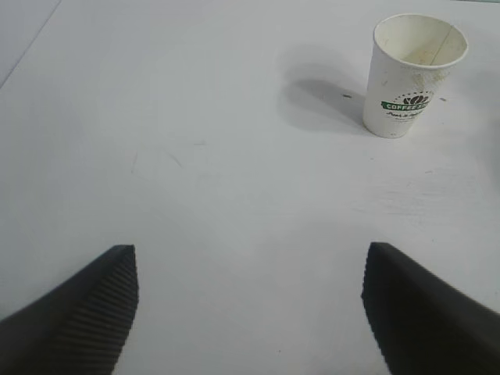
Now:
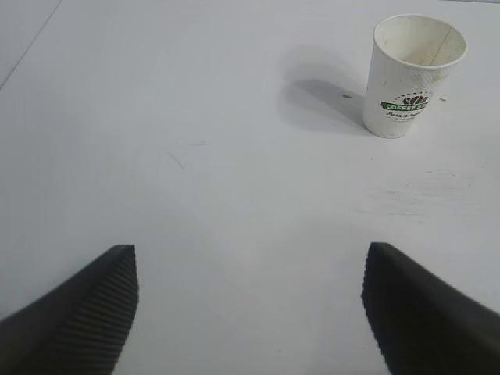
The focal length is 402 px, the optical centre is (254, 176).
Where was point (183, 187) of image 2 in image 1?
[183, 186]
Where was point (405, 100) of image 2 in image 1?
[405, 100]
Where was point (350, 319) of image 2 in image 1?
[349, 319]
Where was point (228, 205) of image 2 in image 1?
[228, 204]
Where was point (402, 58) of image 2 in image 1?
[402, 58]
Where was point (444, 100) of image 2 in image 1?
[444, 100]
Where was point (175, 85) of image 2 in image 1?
[175, 85]
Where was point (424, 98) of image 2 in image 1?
[424, 97]
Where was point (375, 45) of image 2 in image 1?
[375, 45]
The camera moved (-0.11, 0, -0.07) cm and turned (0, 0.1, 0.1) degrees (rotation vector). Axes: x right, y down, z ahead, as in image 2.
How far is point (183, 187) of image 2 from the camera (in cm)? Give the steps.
Match in image 1: (183, 186)
Lens distortion: small
With the camera's turn undone = (183, 186) rotated by (0, -0.1, -0.1) degrees = (182, 186)
Parallax in x = 182 - 183 = -1 px, too small to triangulate
Depth ≈ 42.1 cm
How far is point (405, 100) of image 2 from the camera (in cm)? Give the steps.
Match in image 1: (405, 100)
Lens distortion: small
With the camera's turn undone = (405, 100) rotated by (0, -0.1, -0.1) degrees = (404, 100)
Parallax in x = 404 - 405 = -1 px, too small to triangulate
Depth ≈ 40.2 cm
